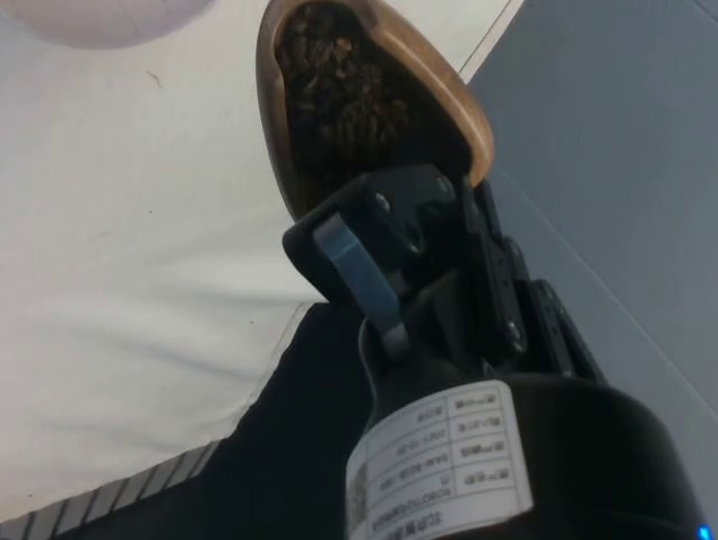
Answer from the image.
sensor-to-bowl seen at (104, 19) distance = 11 inches
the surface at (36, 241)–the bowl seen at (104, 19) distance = 8 inches
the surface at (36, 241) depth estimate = 18 inches
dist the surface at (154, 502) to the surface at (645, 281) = 33 inches
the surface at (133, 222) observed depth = 19 inches
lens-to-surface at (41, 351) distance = 22 inches
